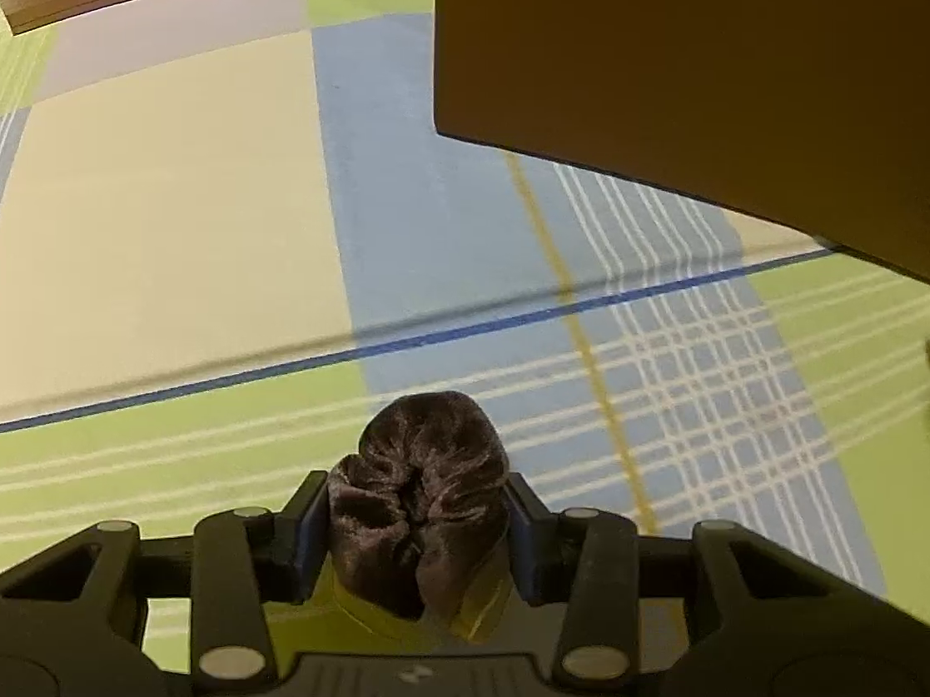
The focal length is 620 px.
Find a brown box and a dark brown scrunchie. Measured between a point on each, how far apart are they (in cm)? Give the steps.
Brown box: at (739, 12), depth ≈ 14.6 cm
Dark brown scrunchie: at (415, 504), depth ≈ 13.3 cm
Offset across the image ≈ 16.2 cm
Depth offset = 14.6 - 13.3 = 1.3 cm
Straight-line distance = √(offset across the image² + depth offset²) = √(16.2² + 1.3²) = 16.3 cm
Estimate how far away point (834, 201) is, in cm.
19.3
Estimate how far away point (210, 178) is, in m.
0.226
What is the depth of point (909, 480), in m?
0.166
